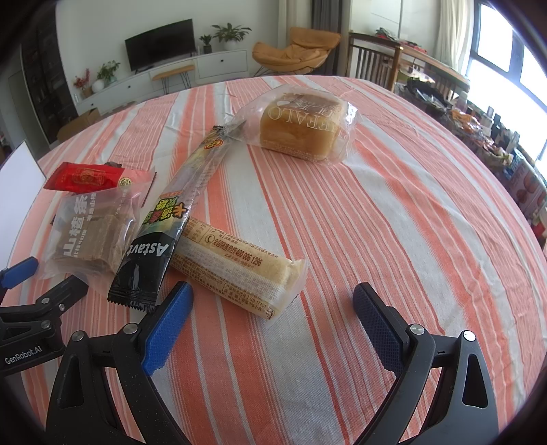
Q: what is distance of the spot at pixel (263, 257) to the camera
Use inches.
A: About 4.3 in.
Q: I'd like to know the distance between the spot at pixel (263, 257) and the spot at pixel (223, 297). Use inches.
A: The distance is about 1.4 in.
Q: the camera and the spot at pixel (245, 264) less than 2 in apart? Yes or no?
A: No
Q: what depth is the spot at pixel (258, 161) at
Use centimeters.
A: It's about 18.8 cm away.
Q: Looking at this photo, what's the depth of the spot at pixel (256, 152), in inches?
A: It's about 7.8 in away.
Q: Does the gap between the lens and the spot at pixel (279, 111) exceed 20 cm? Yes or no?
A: No
